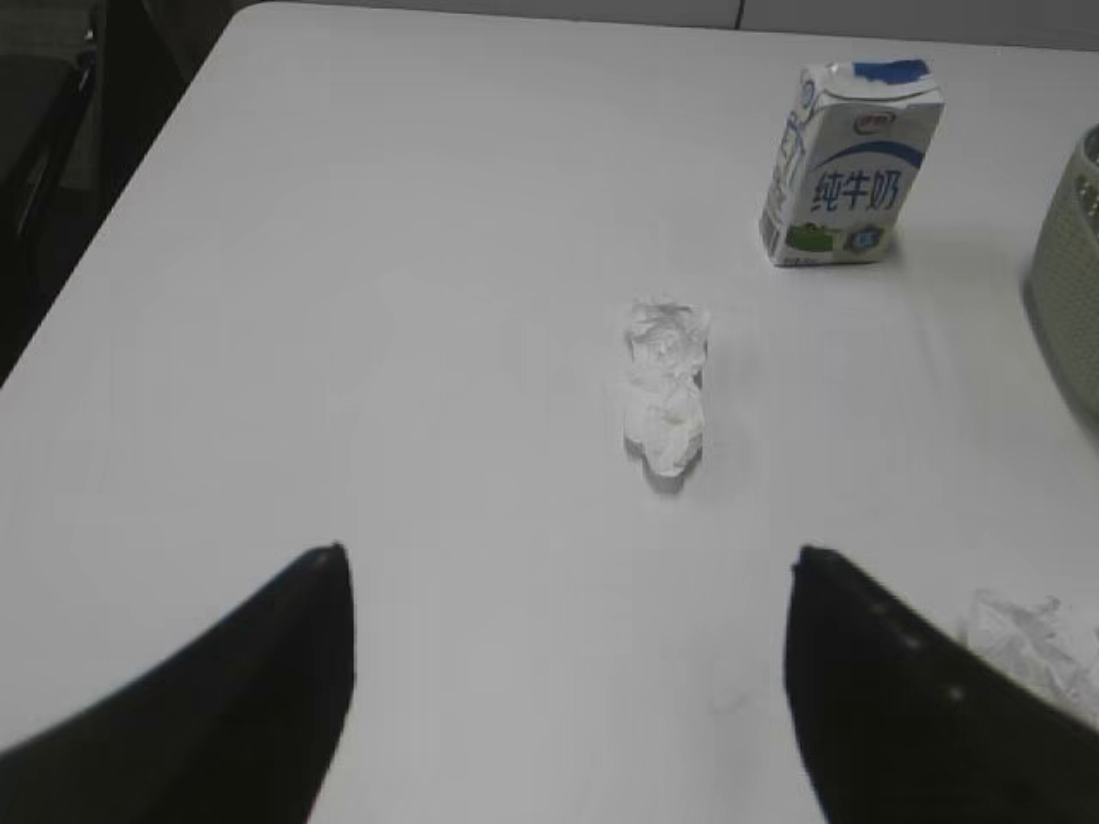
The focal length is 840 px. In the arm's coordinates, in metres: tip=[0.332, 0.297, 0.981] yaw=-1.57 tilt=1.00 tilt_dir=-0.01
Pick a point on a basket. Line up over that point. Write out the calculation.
Basket: pixel (1072, 275)
Spot straight below the gripper: below the image
Gap right in the image ≈ 0.254 m
Gap up in the image ≈ 0.245 m
Image right, in the arm's axes = (cos(yaw), sin(yaw)) = (cos(-1.57), sin(-1.57)) = (0.001, -1.000)
Image up, in the arm's axes = (-sin(yaw), cos(yaw)) = (1.000, 0.001)
Move = gap right × image right + gap up × image up = 0.254 × (0.001, -1.000) + 0.245 × (1.000, 0.001) = (0.245, -0.254) m
New position = tip + move = (0.332, 0.297) + (0.245, -0.254) = (0.577, 0.043) m
Distance to move = √(0.245² + (-0.254)²) = 0.353 m
Lined up before the move (within 0.02 m)? 0.353 ≥ 0.02, so no
